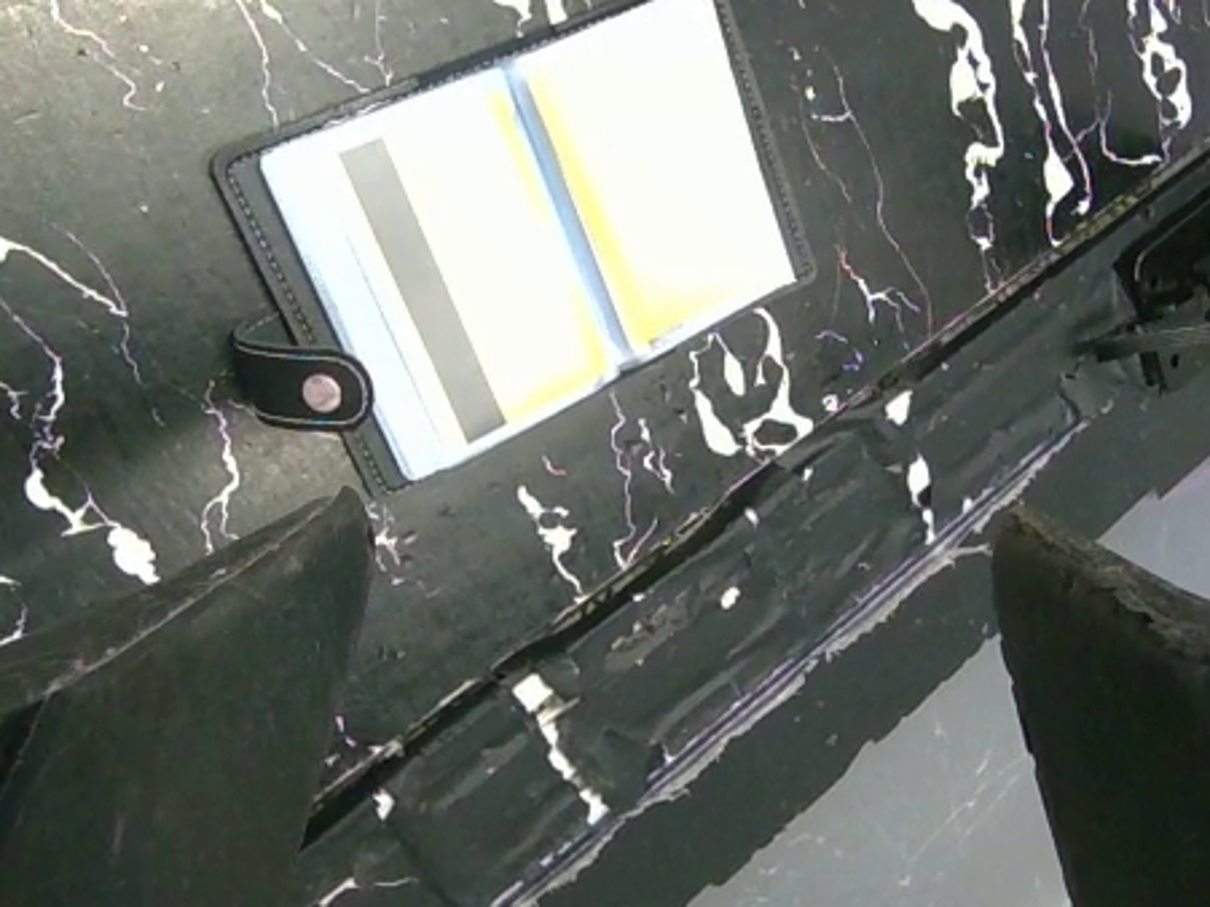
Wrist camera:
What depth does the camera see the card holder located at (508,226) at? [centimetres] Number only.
29.3

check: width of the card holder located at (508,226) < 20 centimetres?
yep

